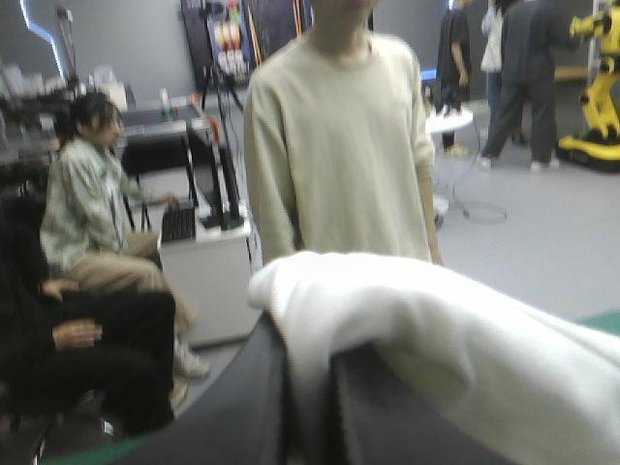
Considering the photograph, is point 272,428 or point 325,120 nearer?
point 272,428

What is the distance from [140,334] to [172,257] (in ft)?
1.831

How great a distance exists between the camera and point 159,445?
2.45 inches

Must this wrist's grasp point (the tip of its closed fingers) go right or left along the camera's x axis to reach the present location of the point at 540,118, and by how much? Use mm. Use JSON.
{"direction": "right", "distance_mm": 1787}

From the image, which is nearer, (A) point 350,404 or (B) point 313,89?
(A) point 350,404

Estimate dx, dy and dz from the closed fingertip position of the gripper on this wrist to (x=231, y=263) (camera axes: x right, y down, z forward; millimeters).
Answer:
(-362, 230, 2179)

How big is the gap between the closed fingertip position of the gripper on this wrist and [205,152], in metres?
2.618

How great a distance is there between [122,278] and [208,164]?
892mm

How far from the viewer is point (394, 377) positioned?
0.269 ft

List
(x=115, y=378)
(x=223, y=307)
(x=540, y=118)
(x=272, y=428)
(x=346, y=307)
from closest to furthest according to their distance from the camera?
(x=272, y=428)
(x=346, y=307)
(x=115, y=378)
(x=223, y=307)
(x=540, y=118)

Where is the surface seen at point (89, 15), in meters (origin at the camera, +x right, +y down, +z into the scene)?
(-1.839, -1.641, 4.115)

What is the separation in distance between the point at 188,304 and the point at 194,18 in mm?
2774

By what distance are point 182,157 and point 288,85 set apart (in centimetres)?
207.2

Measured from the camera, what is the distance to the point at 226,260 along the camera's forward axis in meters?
2.299

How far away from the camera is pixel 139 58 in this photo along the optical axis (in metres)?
4.222

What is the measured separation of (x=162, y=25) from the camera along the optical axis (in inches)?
163.32

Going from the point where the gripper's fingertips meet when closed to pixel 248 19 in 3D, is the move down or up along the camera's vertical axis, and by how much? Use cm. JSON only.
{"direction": "up", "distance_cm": 161.1}

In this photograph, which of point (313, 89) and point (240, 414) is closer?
point (240, 414)

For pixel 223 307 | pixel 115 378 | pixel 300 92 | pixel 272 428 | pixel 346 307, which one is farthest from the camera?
pixel 223 307

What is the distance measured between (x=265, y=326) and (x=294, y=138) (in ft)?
2.290

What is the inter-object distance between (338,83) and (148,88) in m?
3.879

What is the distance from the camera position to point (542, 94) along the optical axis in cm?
363.0

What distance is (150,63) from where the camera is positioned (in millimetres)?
4235

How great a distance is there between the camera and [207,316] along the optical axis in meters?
2.261

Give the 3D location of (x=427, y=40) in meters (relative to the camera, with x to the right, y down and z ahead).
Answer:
(1.112, -1.544, 4.411)

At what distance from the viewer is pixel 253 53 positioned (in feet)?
13.488

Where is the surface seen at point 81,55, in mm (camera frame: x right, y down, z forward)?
(-1942, -1328, 4194)
